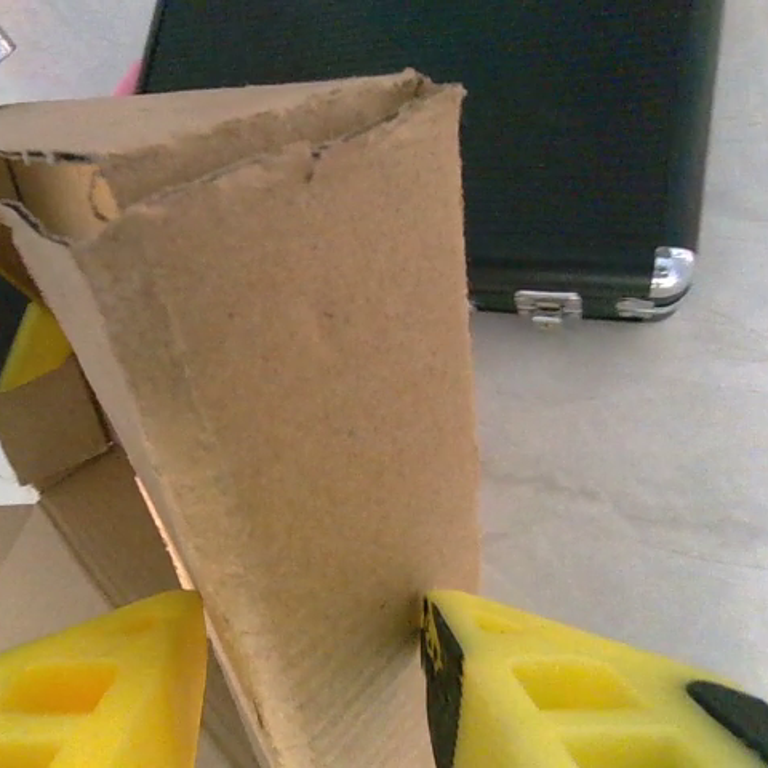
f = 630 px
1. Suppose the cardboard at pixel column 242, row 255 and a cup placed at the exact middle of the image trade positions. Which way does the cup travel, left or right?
left
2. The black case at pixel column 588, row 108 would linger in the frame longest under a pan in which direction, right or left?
right
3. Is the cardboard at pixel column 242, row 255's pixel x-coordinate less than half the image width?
yes
